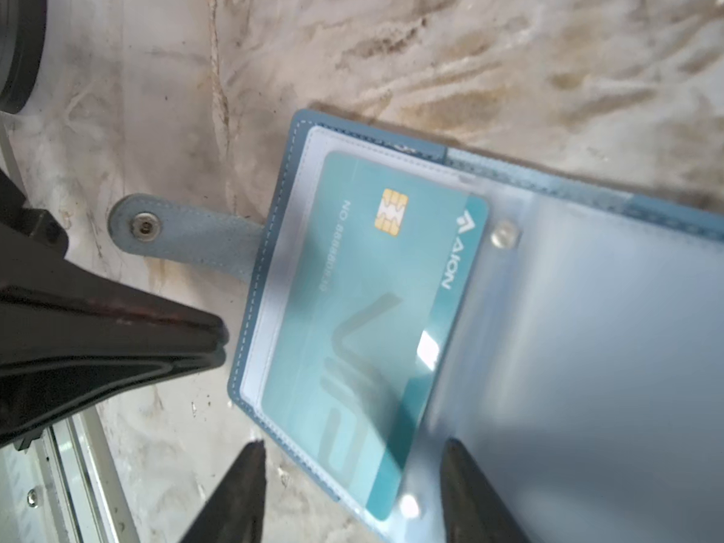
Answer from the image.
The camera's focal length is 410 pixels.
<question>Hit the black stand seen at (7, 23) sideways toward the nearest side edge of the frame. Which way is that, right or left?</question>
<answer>left</answer>
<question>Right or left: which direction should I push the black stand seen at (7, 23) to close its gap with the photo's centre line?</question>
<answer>right</answer>
